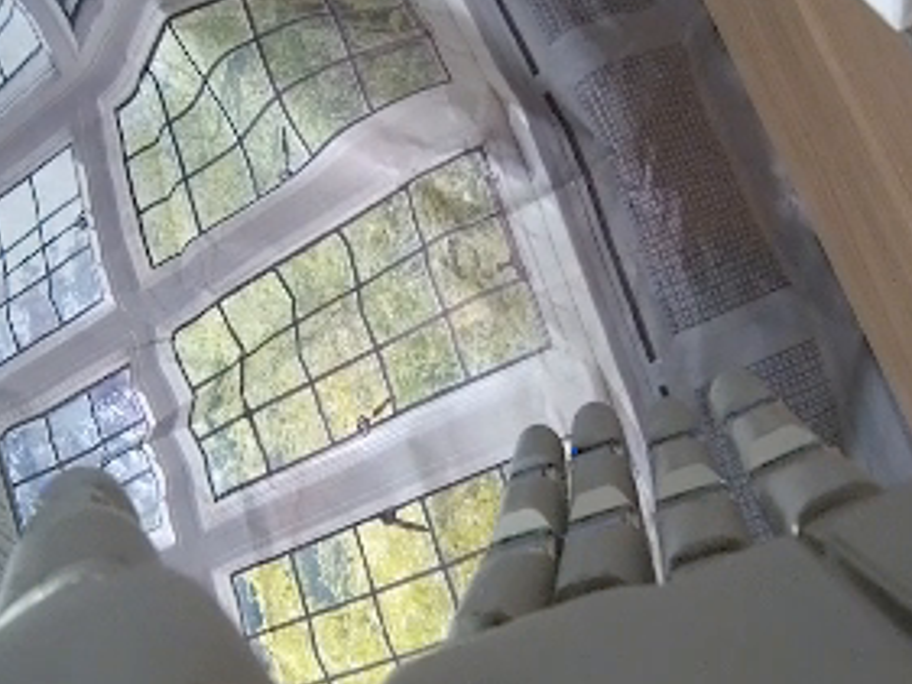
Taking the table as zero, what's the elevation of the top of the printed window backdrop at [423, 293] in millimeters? 523 millimetres
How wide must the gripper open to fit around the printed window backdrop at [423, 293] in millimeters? 153 millimetres
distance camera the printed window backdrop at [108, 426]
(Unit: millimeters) 740 millimetres
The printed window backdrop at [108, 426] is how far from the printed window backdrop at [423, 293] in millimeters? 381 millimetres
